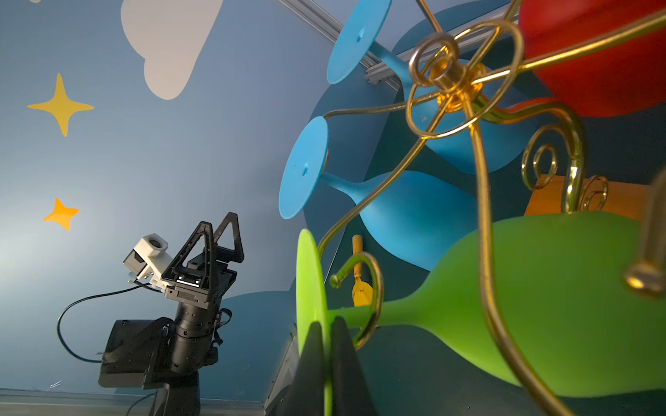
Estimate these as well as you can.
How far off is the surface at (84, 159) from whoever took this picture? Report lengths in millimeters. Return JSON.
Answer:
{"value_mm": 533}
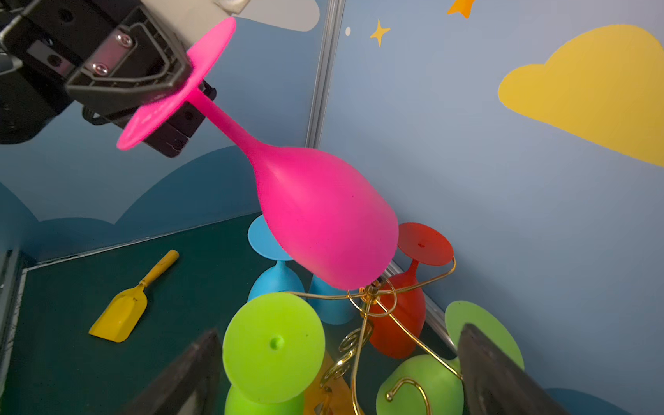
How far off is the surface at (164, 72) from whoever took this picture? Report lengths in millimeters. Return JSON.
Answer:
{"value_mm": 139}
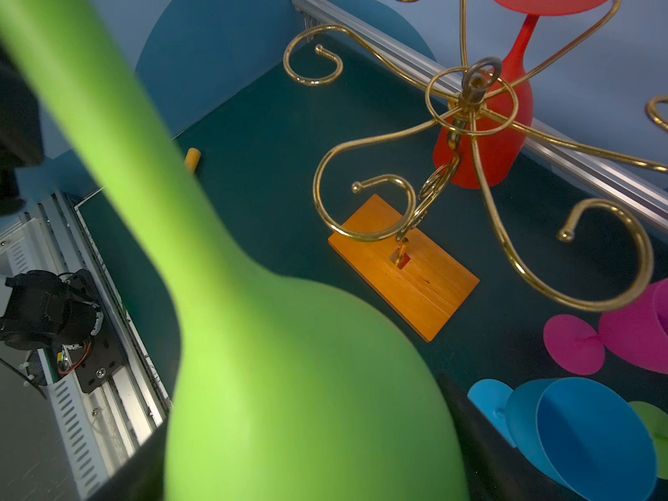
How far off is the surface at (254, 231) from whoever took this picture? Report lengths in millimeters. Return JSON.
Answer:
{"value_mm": 526}
